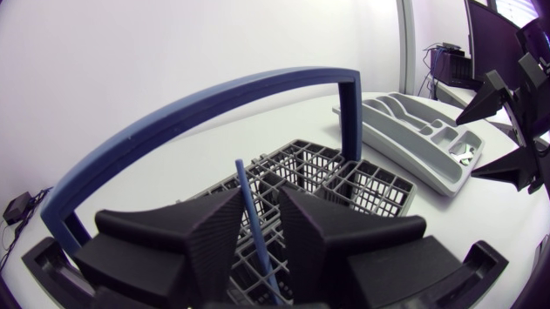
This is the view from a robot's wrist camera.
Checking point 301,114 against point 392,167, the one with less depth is point 392,167.
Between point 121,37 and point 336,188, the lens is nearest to point 336,188.
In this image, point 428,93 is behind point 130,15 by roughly 759 mm.
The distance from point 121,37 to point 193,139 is 396 mm.
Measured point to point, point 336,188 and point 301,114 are 485 mm apart.
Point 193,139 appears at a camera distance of 559 mm.
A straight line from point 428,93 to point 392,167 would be 1289 mm long.
